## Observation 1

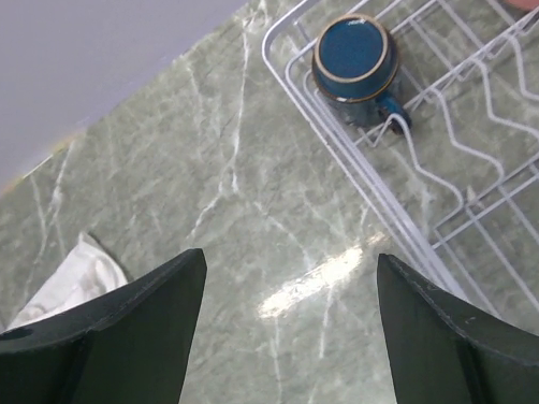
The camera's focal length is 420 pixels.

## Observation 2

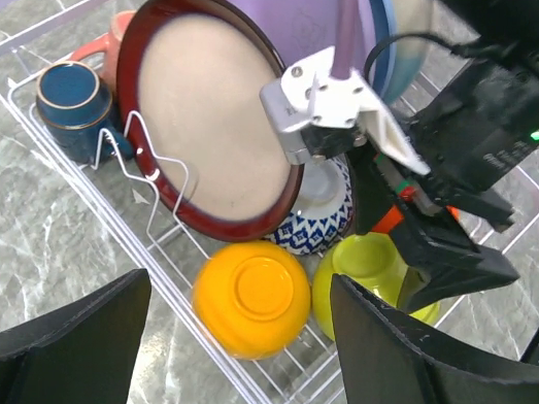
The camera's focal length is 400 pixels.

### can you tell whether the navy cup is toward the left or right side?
left

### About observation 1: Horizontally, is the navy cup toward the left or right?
right

